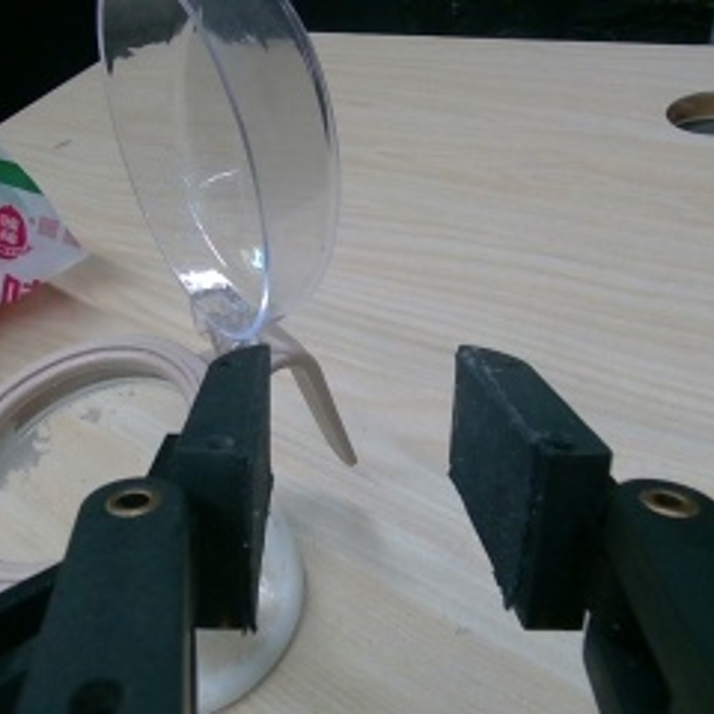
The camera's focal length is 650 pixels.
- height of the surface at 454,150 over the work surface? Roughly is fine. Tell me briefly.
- Its height is 0 cm.
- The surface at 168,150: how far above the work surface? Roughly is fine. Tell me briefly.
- Its height is 13 cm.
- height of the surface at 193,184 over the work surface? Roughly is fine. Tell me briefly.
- It's 13 cm up.
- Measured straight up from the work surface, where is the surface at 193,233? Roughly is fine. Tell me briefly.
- Its height is 12 cm.
